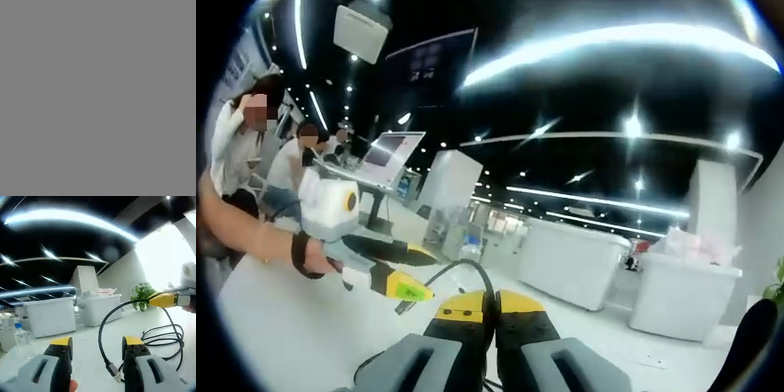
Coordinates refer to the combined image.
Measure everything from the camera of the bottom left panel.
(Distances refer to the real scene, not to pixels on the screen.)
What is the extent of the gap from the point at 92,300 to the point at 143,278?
2329mm

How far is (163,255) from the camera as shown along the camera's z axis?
1.71 m

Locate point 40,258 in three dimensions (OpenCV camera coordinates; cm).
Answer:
(-180.3, -113.5, 210.4)

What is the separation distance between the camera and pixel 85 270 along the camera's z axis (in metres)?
3.20

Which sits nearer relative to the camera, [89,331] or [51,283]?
[89,331]

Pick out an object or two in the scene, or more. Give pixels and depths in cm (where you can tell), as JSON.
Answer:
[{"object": "metal USB plug", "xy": [114, 373]}, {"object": "data cable", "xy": [100, 336]}, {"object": "worktop stand white storage bins", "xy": [52, 316], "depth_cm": 55.2}, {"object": "clear water bottle", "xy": [21, 339]}, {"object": "potted plant", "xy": [140, 295], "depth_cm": 87.5}]

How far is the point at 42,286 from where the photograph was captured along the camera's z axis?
417.3 centimetres

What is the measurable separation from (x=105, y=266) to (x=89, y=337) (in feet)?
12.04

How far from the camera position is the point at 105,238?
7.534 ft

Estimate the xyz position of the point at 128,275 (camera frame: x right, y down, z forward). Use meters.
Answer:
(1.094, -0.648, 2.883)

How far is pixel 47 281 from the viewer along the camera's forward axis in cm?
392.1

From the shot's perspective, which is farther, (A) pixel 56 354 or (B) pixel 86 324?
(B) pixel 86 324

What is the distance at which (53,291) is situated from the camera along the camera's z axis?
4681mm

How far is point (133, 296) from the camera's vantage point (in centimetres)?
95.5

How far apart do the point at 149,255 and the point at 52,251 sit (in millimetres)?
3089

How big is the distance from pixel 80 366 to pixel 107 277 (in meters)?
3.86

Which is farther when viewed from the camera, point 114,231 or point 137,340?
point 114,231

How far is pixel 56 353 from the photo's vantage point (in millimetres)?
61
